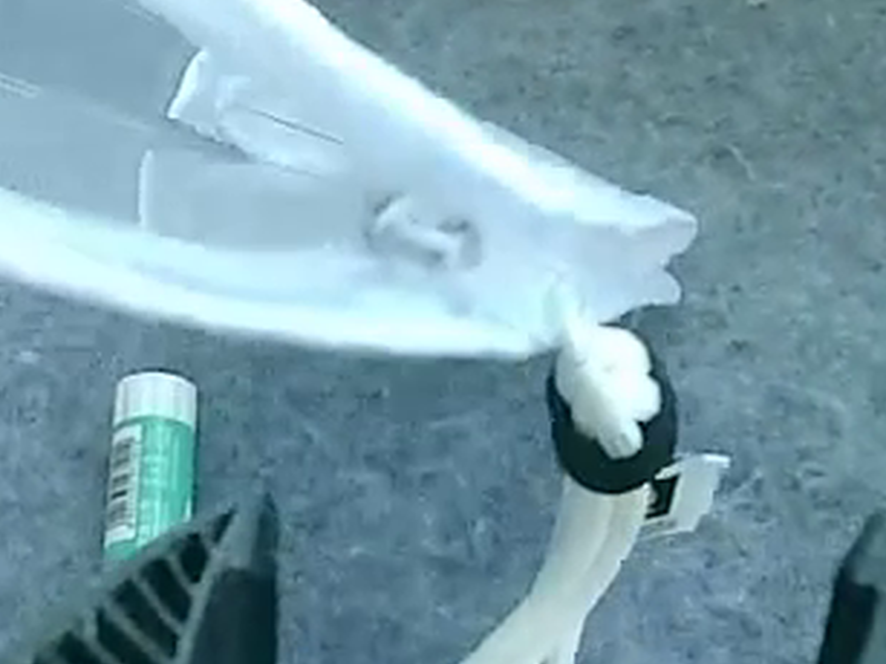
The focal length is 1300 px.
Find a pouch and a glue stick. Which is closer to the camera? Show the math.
Pouch: at (88, 142), depth ≈ 15.4 cm
Glue stick: at (145, 460), depth ≈ 29.7 cm
Comparison: 15.4 < 29.7
Closer to the camera: pouch
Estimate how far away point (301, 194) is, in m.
0.146
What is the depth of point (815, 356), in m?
0.296
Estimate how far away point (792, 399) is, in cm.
29.2
